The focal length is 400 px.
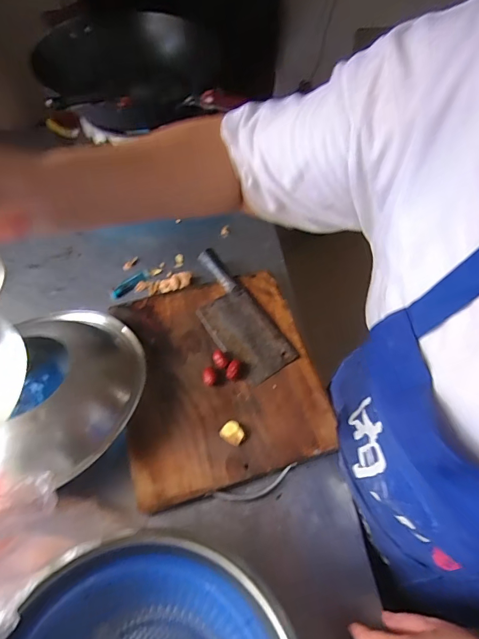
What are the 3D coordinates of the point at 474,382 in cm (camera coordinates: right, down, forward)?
(13.4, 3.6, 22.8)

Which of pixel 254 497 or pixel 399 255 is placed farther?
pixel 254 497

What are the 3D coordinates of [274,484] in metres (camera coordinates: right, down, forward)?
(0.050, 0.238, 0.578)

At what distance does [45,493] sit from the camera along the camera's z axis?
1.384 feet

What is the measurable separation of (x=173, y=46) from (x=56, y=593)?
0.982 meters

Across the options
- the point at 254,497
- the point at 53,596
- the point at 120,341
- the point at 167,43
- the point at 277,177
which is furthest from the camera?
the point at 167,43

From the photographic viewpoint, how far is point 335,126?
0.284 meters

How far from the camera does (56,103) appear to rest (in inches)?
22.91

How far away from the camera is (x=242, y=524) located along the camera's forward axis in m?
0.551

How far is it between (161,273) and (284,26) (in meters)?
1.379

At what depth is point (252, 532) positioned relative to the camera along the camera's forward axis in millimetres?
548

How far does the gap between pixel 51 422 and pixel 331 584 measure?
0.431 metres

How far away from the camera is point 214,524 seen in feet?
1.789

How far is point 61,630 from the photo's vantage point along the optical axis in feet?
1.436

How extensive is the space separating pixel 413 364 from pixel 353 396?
240 mm

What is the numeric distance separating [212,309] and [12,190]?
0.460 meters

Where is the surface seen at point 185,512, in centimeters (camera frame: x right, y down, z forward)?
(-7.5, 26.9, 55.9)

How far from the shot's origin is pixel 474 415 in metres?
0.226

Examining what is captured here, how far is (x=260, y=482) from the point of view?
579mm

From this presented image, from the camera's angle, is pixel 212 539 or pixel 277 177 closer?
pixel 277 177

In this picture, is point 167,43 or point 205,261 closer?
point 205,261

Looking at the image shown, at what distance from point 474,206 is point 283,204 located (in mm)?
177

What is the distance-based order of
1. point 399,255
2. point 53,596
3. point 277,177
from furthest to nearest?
1. point 53,596
2. point 277,177
3. point 399,255
